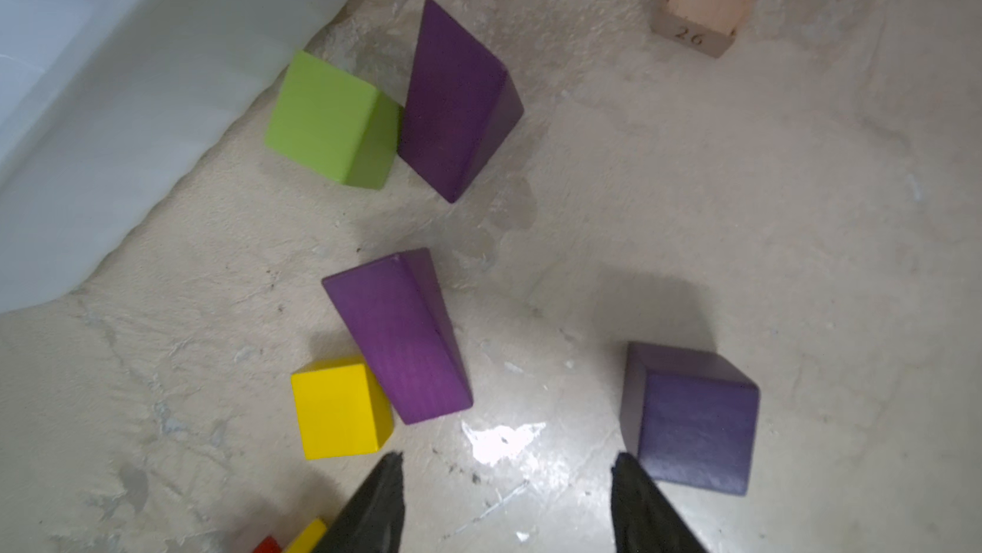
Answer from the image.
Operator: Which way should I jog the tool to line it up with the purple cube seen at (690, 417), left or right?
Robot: Right.
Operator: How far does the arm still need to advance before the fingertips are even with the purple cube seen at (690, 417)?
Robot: 1.6 centimeters.
